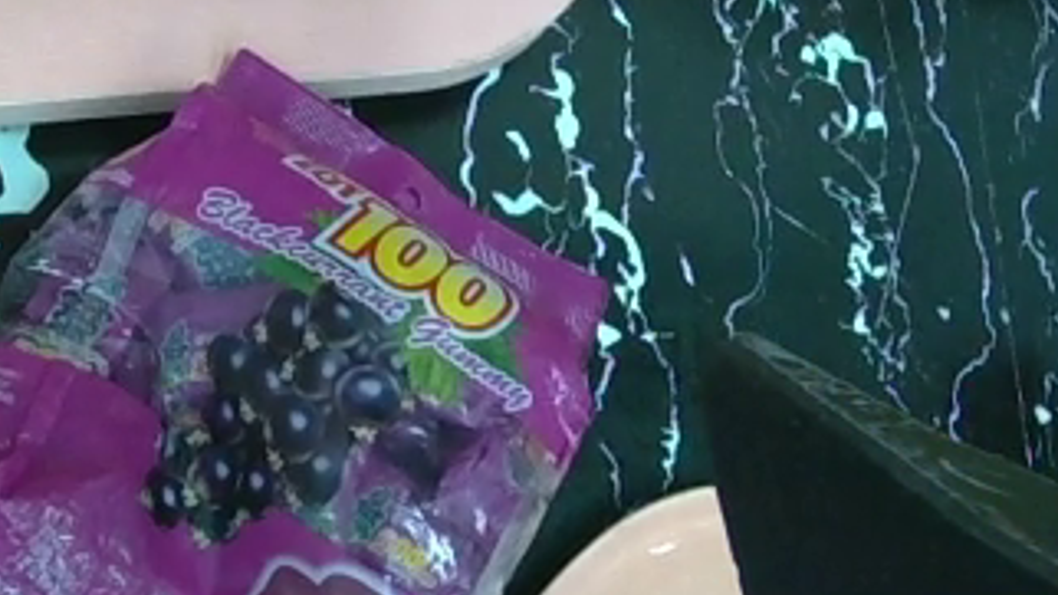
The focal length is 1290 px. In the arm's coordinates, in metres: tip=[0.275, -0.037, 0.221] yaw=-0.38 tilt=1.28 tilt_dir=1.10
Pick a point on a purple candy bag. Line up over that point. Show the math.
Purple candy bag: at (274, 402)
Going straight down, the gripper lands at: (134, 525)
Error right in the image ≈ 0.029 m
Error up in the image ≈ 0.029 m
Image right, in the arm's axes = (cos(yaw), sin(yaw)) = (cos(-0.38), sin(-0.38)) = (0.929, -0.371)
Image up, in the arm's axes = (-sin(yaw), cos(yaw)) = (0.371, 0.929)
Move = error right × image right + error up × image up = 0.029 × (0.929, -0.371) + 0.029 × (0.371, 0.929) = (0.038, 0.016) m
Goal = tip + move = (0.275, -0.037) + (0.038, 0.016) = (0.313, -0.021) m
Distance to move = √(0.038² + 0.016²) = 0.041 m
Lined up before the move (within 0.02 m)? 0.041 ≥ 0.02, so no
